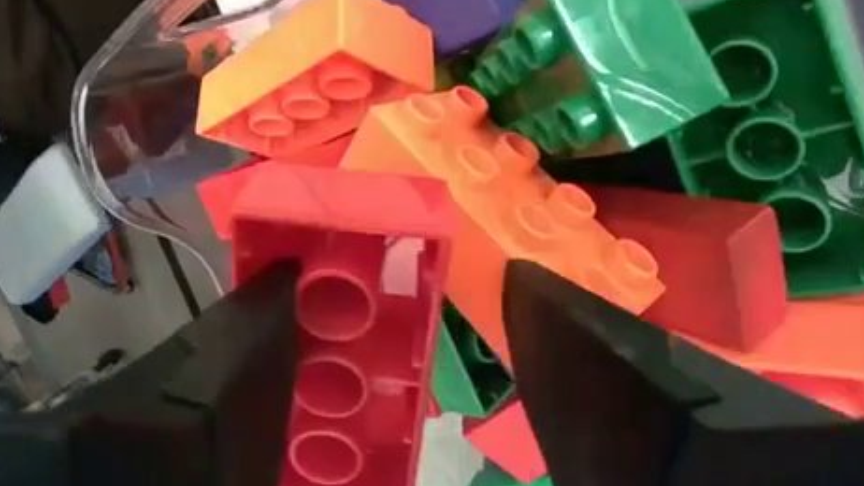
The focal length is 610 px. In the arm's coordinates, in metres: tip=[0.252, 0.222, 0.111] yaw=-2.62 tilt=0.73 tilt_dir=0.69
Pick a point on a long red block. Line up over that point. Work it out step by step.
Long red block: at (343, 337)
Spot straight below the gripper: (411, 285)
Gap right in the image ≈ 0.002 m
Gap up in the image ≈ 0.001 m
Image right, in the arm's axes = (cos(yaw), sin(yaw)) = (cos(-2.62), sin(-2.62)) = (-0.867, -0.498)
Image up, in the arm's axes = (-sin(yaw), cos(yaw)) = (0.498, -0.867)
Move = gap right * image right + gap up * image up = 0.002 * (-0.867, -0.498) + 0.001 * (0.498, -0.867) = (-0.001, -0.002) m
Target = tip + move = (0.252, 0.222) + (-0.001, -0.002) = (0.251, 0.220) m
Distance to move = sqrt((-0.001)^2 + (-0.002)^2) = 0.002 m
Already lined up (within 0.02 m)? 0.002 < 0.02, so yes
